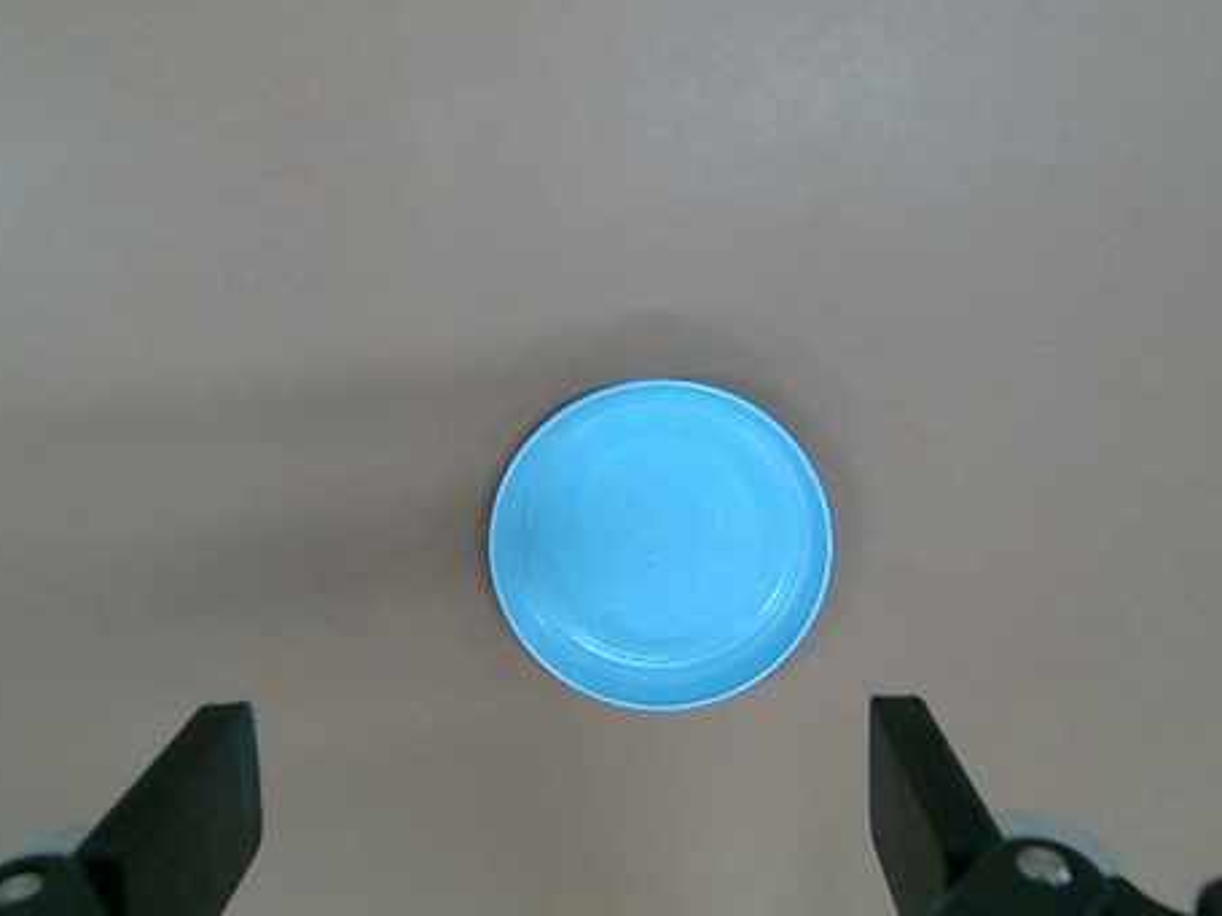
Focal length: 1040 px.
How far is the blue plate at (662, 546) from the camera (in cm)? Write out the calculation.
Physical size ~ 19.8 cm
Edges: (541, 425), (780, 665)
Size in pixels = sqrt((780 - 541)**2 + (665 - 425)**2) = 339 px
Distance = focal length * physical size / size in pixels = 1040 * 19.8 / 339 = 60.7 cm
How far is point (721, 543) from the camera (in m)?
0.617
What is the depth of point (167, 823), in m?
0.119
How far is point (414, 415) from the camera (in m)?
0.612
